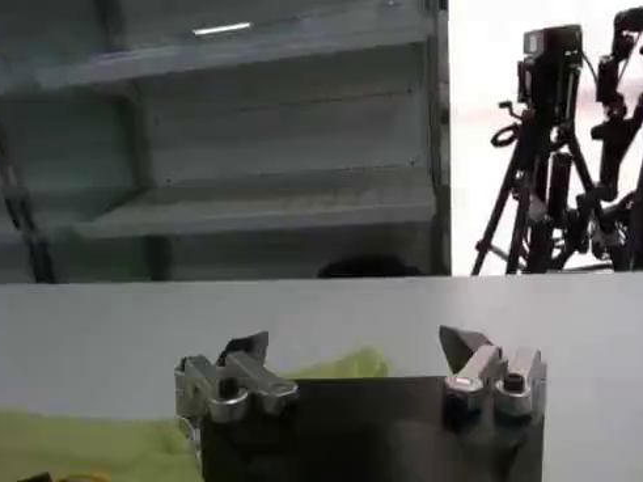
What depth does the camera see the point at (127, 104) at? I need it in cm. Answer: 134.3 centimeters
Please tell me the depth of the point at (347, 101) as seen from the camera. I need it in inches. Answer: 48.5 inches
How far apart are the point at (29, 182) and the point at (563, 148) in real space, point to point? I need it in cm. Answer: 117.4 centimeters
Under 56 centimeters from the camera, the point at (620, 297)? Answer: Yes
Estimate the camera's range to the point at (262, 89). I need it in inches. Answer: 50.0 inches
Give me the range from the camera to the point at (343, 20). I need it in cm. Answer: 119.6 centimeters
